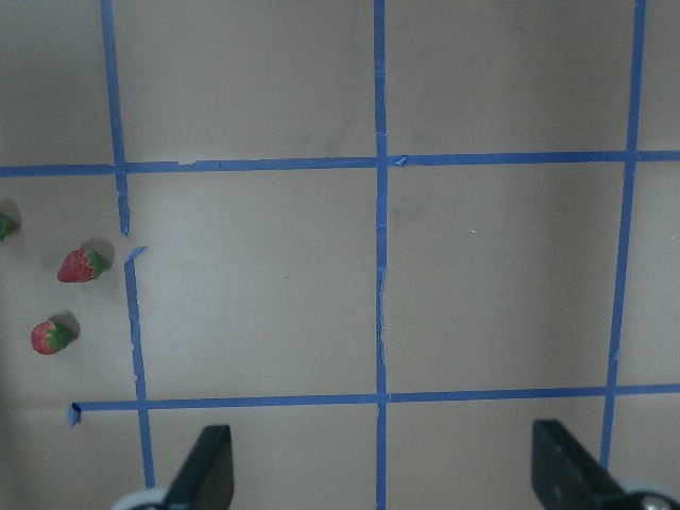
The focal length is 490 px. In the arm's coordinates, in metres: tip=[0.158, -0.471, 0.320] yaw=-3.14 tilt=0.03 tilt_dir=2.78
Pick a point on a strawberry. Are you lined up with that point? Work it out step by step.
Strawberry: at (83, 265)
Spot straight below the gripper: (349, 277)
Gap right in the picture ≈ -0.242 m
Gap up in the picture ≈ 0.022 m
Picture right, in the arm's axes = (cos(yaw), sin(yaw)) = (cos(-3.14), sin(-3.14)) = (-1.000, -0.002)
Picture up, in the arm's axes = (-sin(yaw), cos(yaw)) = (0.002, -1.000)
Move = gap right * picture right + gap up * picture up = -0.242 * (-1.000, -0.002) + 0.022 * (0.002, -1.000) = (0.242, -0.022) m
Goal = tip + move = (0.158, -0.471) + (0.242, -0.022) = (0.400, -0.493) m
Distance to move = sqrt(0.242^2 + (-0.022)^2) = 0.243 m
Lined up (within 0.02 m)? 0.243 >= 0.02, so no
